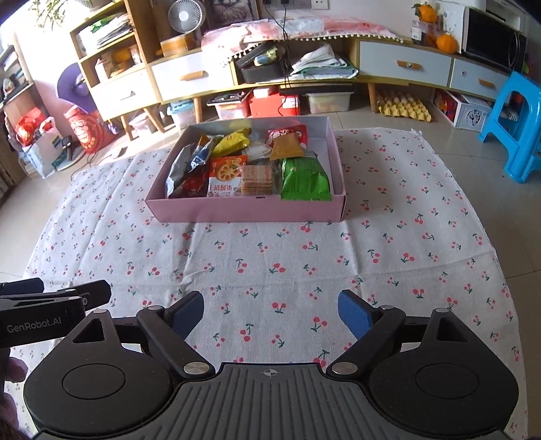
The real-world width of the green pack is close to 5.0 cm.
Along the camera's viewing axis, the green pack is 27.0 cm out.
